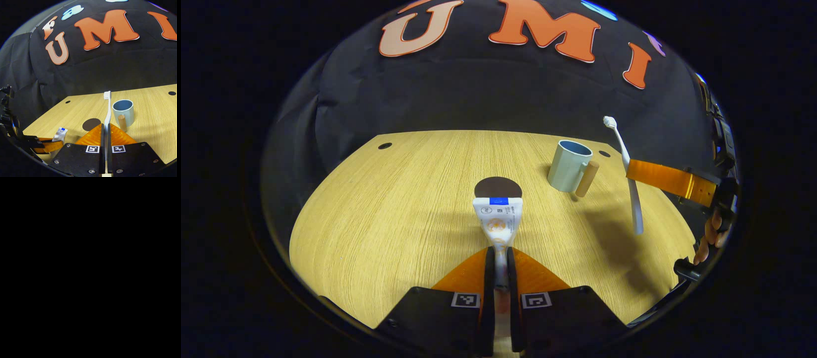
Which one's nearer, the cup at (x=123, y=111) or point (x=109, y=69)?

The cup at (x=123, y=111).

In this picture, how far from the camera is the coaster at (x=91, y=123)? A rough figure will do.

About 36 cm from the camera.

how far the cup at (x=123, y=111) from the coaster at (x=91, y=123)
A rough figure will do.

Straight line: 20 cm.

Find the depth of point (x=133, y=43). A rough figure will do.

34 cm from the camera.

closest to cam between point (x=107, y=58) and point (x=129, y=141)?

Point (x=129, y=141), I think.

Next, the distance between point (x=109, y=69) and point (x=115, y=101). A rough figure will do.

That's roughly 25 cm.

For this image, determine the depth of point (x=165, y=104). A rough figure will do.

Its depth is about 25 cm.

